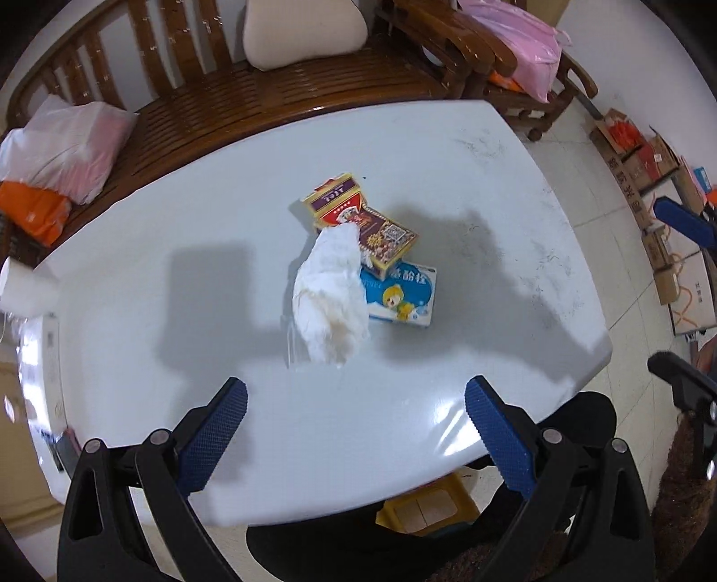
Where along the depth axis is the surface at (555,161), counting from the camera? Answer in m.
It's about 0.992 metres away.
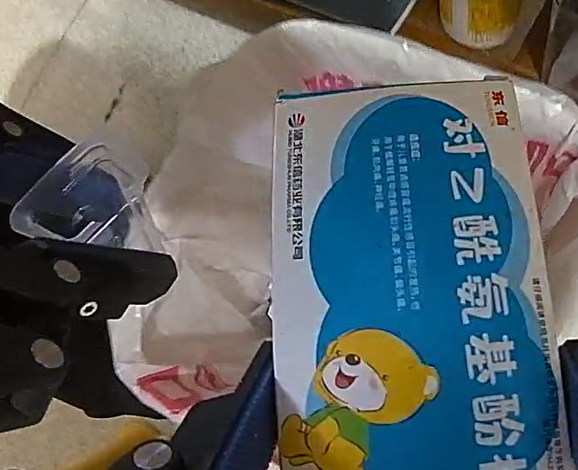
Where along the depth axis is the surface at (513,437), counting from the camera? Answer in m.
It's about 0.091 metres away.
